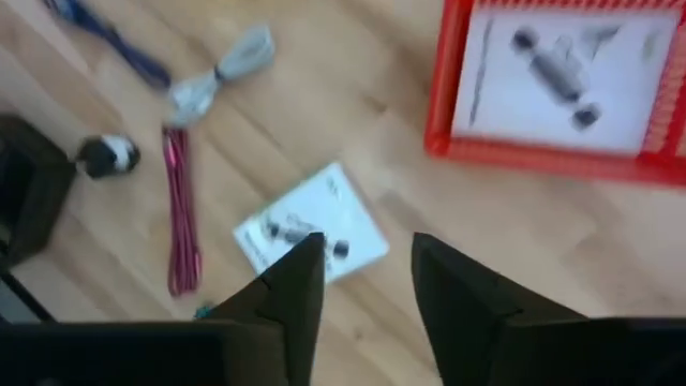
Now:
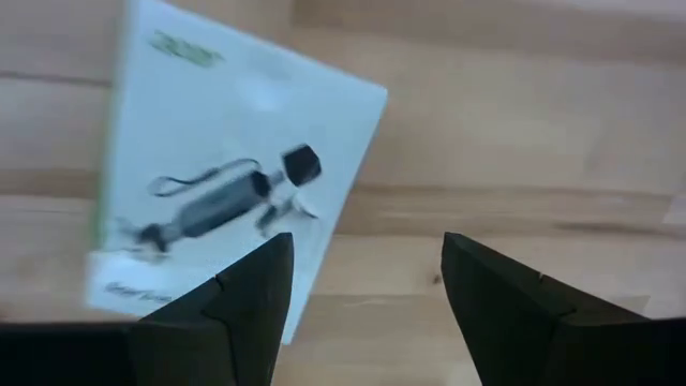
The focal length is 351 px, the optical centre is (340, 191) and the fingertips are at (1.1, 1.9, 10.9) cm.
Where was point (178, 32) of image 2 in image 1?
[336, 182]
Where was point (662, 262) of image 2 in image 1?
out of view
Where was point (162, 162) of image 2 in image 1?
[298, 210]
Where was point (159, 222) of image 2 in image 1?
[280, 225]
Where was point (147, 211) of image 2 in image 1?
[279, 220]
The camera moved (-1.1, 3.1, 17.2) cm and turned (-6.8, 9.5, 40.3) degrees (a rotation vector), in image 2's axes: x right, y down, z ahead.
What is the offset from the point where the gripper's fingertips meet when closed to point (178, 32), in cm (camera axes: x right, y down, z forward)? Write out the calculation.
In image 1: (336, 182)
Lens distortion: small
Corrected for the turn = (336, 182) rotated by (6.8, -9.5, -40.3) degrees = (262, 168)
Shift in y = 168 - 32 = 136 px
Pixels from centre = 168 - 191 = -23 px
Depth = (focal length * move down - pixels from centre * move ahead) / shift = (351 * 3.1 - (-23) * 17.2) / 136 = (1088.1 - (-395.6)) / 136 = 1483.7 / 136 = 10.9 cm
Right of the camera = (x - centre x) * depth / focal length = (178 - 340) * 10.9 / 351 = -5.0 cm
Down from the camera = (y - centre y) * depth / focal length = (32 - 191) * 10.9 / 351 = -4.9 cm
Offset = (right, down, depth) - fingertips = (-5.0, -4.9, 10.9) - (1.1, 1.9, 10.9) = (-6.1, -6.8, 0.0) cm
Would closing now pinch that exact spot? no
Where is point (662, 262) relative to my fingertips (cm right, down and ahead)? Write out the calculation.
In image 1: out of view, so can't triangulate
Estimated depth ~ 17.3 cm
Right of the camera ~ 16.1 cm
Down from the camera ~ 3.5 cm
Offset = (right, down, depth) - fingertips = (16.1, 3.5, 17.3) - (1.1, 1.9, 10.9) = (15.0, 1.6, 6.4) cm
Would closing now pinch that exact spot? no
